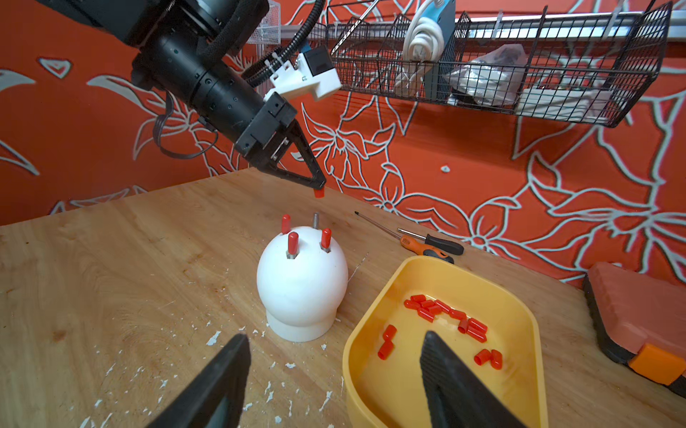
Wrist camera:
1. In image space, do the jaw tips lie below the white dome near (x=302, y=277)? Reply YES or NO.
YES
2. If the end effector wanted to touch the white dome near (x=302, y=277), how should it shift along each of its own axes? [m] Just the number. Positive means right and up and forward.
-0.039, -0.098, 0.147
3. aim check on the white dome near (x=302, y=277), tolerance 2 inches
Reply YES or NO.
NO
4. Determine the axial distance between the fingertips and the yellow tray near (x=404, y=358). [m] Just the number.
0.128
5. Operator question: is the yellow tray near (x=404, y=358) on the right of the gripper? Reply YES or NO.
YES
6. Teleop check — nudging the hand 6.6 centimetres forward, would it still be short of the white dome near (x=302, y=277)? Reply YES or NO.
YES
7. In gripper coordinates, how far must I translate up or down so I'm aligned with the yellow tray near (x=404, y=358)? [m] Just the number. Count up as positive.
-0.203
